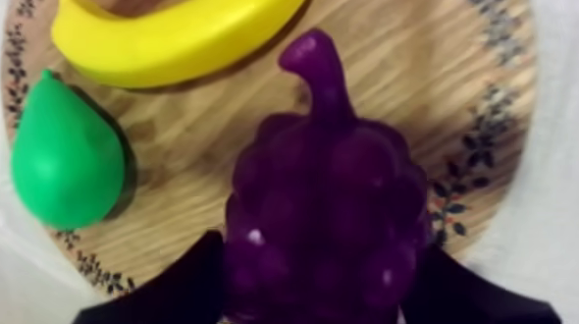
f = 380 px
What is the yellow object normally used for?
It looks like a plastic toy banana, which is normally used for pretend play or decoration.
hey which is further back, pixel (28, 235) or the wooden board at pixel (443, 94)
Pixel (28, 235).
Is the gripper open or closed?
Open, with its fingers apart.
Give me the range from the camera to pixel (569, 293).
Roughly 17.1 cm.
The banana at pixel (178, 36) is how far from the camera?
Roughly 15.0 cm.
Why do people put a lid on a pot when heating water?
A lid keeps the heat in, so the water boils sooner.
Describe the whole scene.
Three pieces of fake fruit, a purple bunch of grapes, a green pear and a yellow banana, are on a round wooden surface with a leafy pattern around its edge. The wood rests on something whitish, and two black gripper fingers reach in from the bottom on either side of the grapes.
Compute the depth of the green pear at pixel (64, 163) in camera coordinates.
Roughly 15.7 cm.
